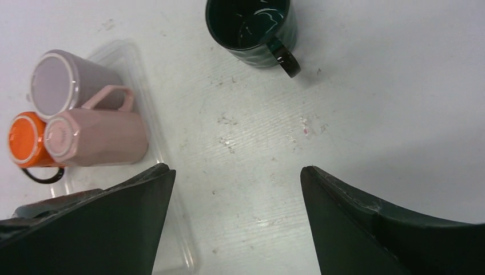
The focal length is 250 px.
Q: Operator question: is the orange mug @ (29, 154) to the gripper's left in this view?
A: yes
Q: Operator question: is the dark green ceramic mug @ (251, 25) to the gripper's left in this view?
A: no
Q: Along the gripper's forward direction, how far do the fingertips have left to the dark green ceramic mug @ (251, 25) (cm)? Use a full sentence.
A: The fingertips would come level with the dark green ceramic mug @ (251, 25) after a forward move of 23.6cm.
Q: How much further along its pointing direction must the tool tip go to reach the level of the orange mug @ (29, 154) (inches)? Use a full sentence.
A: The axial distance from the jaws to the orange mug @ (29, 154) is 4.9in.
